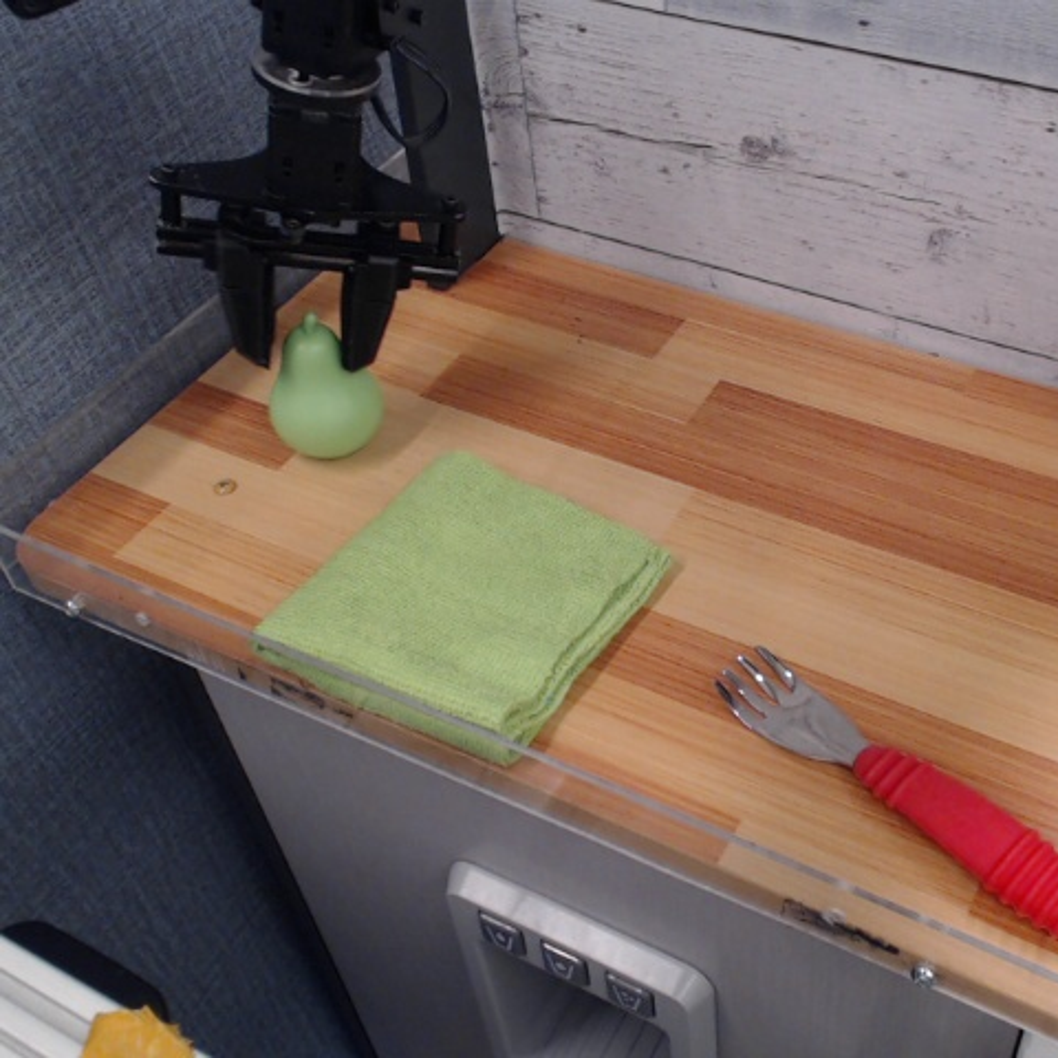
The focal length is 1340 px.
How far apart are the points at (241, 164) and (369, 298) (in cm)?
6.0
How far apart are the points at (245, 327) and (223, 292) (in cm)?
1.6
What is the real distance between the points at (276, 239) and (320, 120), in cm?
5.2
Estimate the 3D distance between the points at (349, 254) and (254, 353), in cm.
5.1
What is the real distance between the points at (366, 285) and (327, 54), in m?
0.08
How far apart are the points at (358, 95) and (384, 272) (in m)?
0.06
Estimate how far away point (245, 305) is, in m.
0.46
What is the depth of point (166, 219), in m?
0.45
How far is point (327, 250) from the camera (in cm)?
46.3
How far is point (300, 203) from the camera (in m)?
0.44
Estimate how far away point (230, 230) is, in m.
0.45
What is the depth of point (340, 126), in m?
0.43
